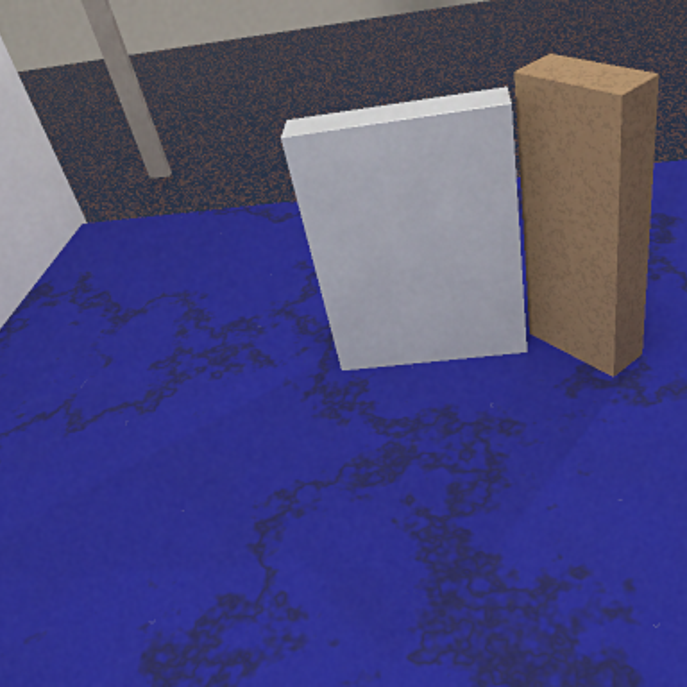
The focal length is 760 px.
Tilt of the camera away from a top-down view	53 degrees
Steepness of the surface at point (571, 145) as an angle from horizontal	90 degrees
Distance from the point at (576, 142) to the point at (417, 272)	0.17 m
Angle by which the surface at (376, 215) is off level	90 degrees
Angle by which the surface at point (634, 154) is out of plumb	0 degrees
